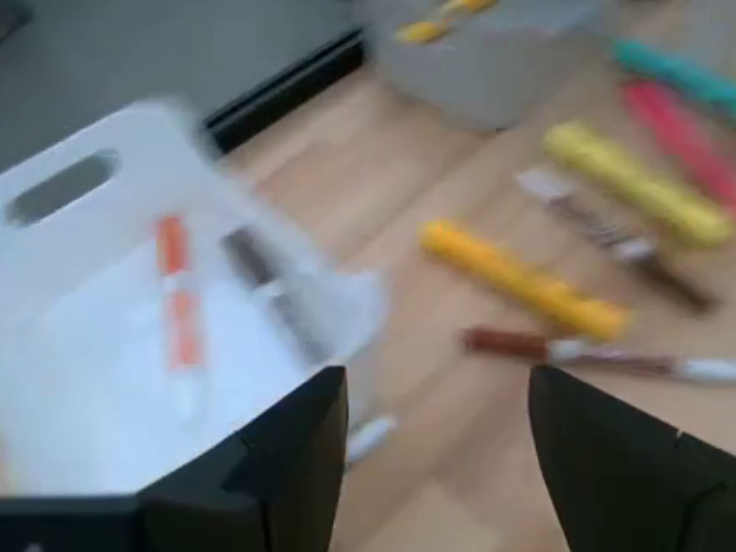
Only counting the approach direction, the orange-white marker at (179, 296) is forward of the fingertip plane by 18.8 centimeters.
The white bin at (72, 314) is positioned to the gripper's left.
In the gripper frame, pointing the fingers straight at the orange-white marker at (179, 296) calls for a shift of 13.1 centimeters to the left and 4.5 centimeters down.
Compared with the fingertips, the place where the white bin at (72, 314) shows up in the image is higher.
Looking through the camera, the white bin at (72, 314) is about 30.5 centimeters away.
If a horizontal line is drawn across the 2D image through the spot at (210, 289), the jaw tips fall below it.
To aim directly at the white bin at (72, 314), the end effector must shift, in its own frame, down.
